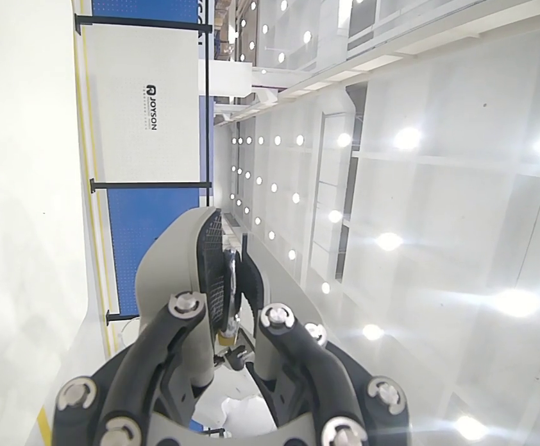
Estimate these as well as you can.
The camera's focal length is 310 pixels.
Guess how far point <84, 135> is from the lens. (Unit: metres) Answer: 2.718 metres
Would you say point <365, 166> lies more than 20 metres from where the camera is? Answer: no
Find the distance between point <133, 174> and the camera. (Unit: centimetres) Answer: 297.3 centimetres
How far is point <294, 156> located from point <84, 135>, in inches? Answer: 414.8 inches
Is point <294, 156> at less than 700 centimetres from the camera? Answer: no
